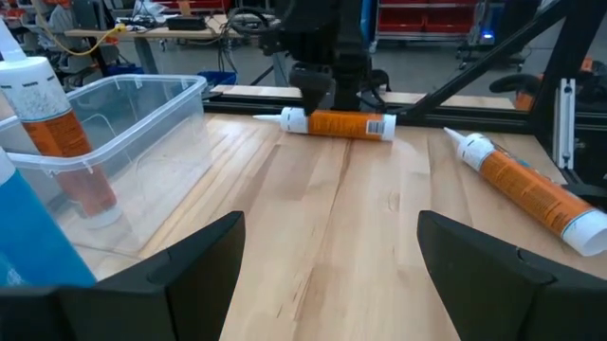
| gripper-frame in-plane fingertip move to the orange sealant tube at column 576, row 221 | Right 290 mm, down 110 mm |
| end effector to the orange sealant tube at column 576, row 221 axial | 205 mm |
